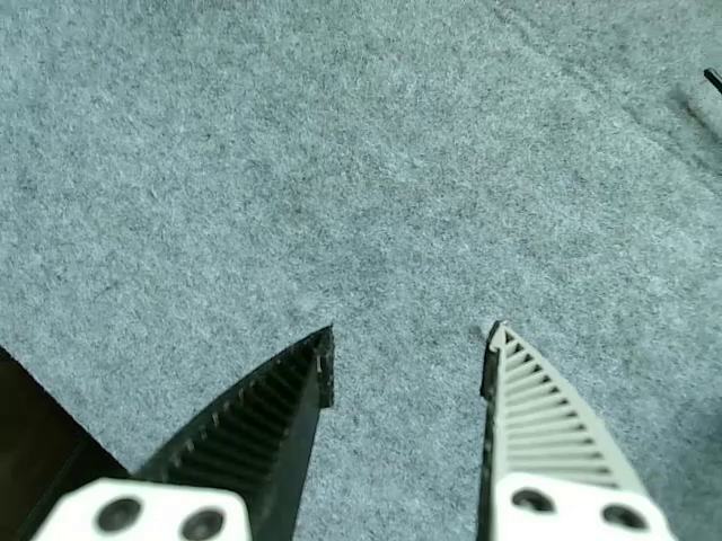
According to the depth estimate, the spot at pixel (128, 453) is 28 centimeters from the camera.
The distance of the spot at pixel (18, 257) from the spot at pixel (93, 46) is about 12 centimeters.
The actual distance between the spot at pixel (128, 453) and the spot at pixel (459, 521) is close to 18 centimeters.
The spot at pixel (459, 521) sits 25 centimeters from the camera.
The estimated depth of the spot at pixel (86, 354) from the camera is 28 centimeters.
